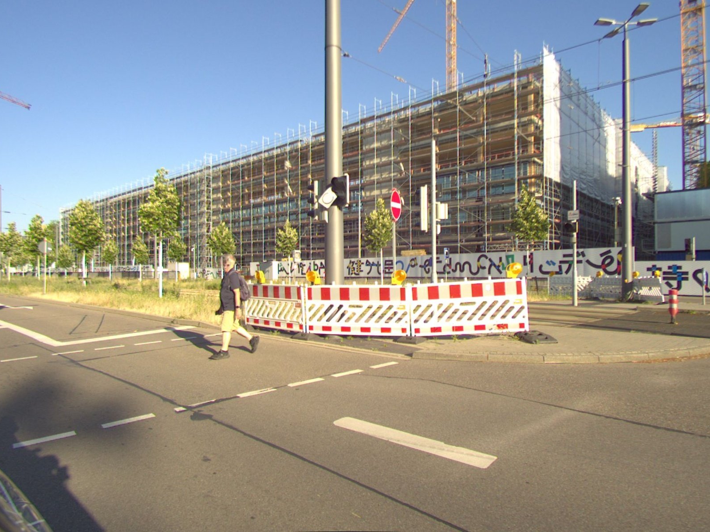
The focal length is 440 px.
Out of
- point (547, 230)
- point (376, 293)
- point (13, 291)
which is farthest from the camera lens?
point (13, 291)

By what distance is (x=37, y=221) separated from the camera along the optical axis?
32.9m

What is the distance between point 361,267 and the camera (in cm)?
4878

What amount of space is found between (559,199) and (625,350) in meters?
45.4

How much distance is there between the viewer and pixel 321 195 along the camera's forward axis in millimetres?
62677

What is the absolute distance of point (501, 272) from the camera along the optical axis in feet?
118

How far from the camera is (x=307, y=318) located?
12.2 meters

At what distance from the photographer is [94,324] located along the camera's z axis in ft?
39.7

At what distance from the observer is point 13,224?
39.4m

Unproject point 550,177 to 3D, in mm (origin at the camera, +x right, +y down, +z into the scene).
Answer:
(18718, -8177, 42496)

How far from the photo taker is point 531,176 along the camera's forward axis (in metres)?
42.1

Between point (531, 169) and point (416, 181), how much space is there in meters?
13.5

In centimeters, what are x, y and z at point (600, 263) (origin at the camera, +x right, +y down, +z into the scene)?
(1667, -18, 3022)

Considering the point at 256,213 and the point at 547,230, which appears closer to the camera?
the point at 547,230

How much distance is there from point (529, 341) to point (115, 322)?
35.9ft

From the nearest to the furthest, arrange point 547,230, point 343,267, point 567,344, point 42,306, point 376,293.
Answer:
point 567,344
point 376,293
point 42,306
point 547,230
point 343,267

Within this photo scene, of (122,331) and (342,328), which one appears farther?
(122,331)

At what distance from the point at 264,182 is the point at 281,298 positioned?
66.0 meters

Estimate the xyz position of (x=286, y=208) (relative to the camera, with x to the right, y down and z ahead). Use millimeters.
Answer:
(-10563, -8748, 68478)

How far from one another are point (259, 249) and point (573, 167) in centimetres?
4732

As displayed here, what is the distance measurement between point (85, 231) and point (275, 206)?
45.2m

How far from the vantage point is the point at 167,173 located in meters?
19.5

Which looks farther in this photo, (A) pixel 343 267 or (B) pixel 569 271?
(A) pixel 343 267
